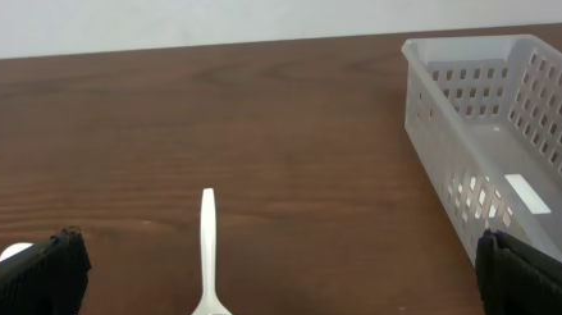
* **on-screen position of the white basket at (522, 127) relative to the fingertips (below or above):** above
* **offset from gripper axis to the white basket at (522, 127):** 23.1 cm right / 11.5 cm down
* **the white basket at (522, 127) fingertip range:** 37.4 cm
